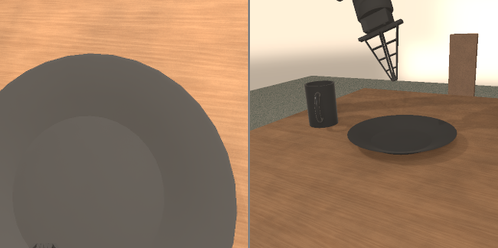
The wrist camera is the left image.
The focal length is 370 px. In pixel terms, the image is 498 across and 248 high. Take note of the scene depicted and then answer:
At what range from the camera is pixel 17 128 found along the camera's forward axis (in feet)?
0.95

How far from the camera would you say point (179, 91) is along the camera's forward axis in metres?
0.26

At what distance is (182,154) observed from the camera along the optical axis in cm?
25.8

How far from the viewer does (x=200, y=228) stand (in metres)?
0.24

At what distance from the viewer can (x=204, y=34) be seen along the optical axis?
0.28 m
